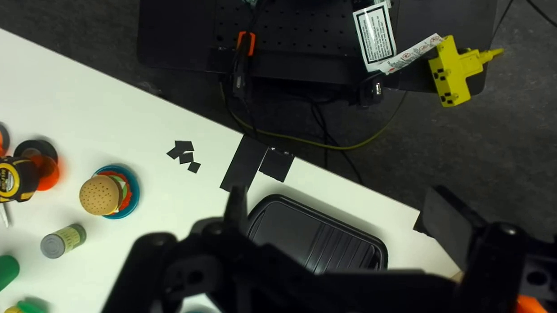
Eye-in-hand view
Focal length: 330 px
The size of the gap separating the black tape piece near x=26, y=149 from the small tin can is 11.9 cm.
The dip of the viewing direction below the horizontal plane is 86°.
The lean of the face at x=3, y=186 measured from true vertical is 82°.
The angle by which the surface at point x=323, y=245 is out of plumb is 88°.
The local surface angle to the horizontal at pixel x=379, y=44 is 15°.
